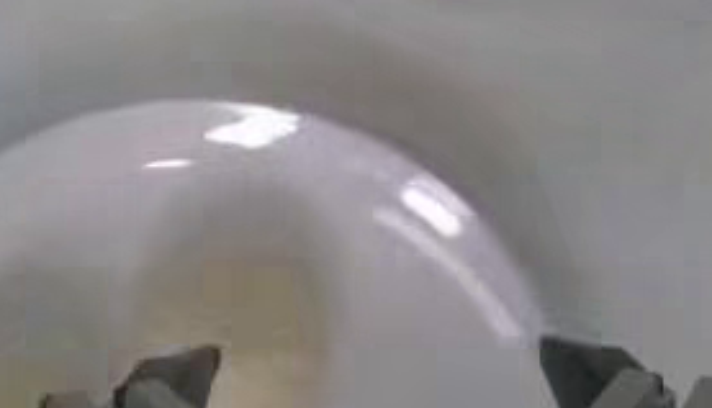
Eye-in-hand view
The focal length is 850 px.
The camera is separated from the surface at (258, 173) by 36.8 centimeters.
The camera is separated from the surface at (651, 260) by 40.6 centimeters.
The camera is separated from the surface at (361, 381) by 37.7 centimeters.
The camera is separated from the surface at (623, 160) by 40.8 centimeters.
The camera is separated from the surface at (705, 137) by 41.4 centimeters.
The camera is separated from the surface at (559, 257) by 40.0 centimeters.
